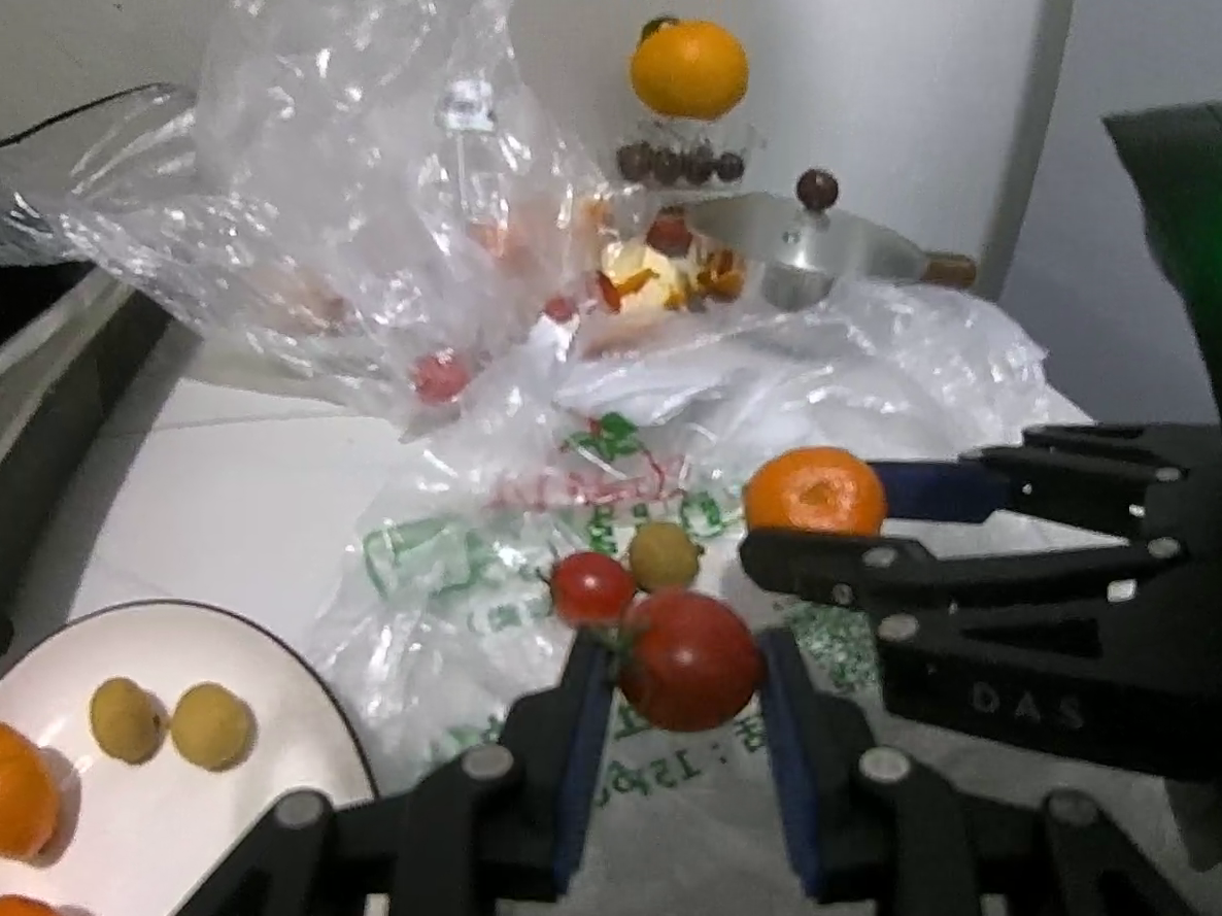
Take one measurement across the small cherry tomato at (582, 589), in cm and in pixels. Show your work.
Physical span ≈ 2.8 cm
Edges: (550, 593), (634, 585)
Span in pixels = √((634 - 550)² + (593 - 585)²) = 84 px
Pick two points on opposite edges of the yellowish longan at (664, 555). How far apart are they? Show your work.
Physical span ≈ 2.6 cm
Edges: (627, 560), (701, 551)
Span in pixels = √((701 - 627)² + (560 - 551)²) = 75 px
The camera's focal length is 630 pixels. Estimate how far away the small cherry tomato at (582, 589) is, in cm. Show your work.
Depth = focal length × physical span / span in pixels = 630 × 2.8 / 84 = 21.0 cm
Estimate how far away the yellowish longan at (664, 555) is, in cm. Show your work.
Depth = focal length × physical span / span in pixels = 630 × 2.6 / 75 = 21.8 cm
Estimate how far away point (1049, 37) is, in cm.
61.5
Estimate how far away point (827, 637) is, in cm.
22.3
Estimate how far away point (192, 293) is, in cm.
25.5
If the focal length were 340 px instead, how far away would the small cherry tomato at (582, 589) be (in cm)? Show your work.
Depth = focal length × physical span / span in pixels = 340 × 2.8 / 84 = 11.3 cm
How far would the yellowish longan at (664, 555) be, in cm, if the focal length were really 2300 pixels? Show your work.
Depth = focal length × physical span / span in pixels = 2300 × 2.6 / 75 = 79.7 cm
